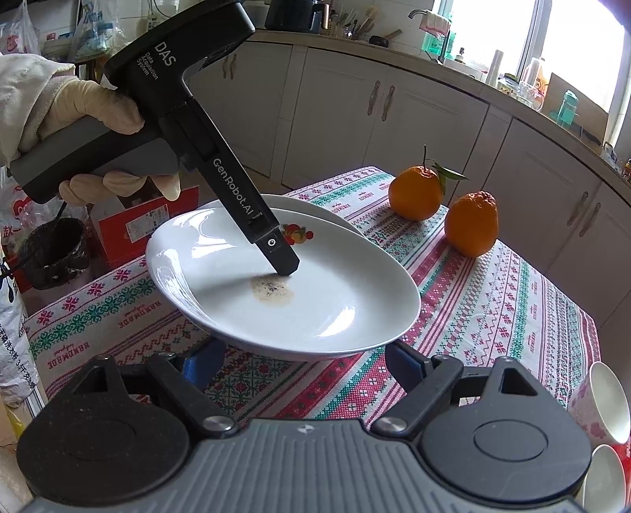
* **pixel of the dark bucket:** (53, 253)
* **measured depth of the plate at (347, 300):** 18.4 cm.
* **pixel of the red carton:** (150, 221)
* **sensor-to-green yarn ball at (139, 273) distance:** No green yarn ball in view.
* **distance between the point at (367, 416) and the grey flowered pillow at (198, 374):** No grey flowered pillow in view.
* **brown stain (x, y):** (272, 290)
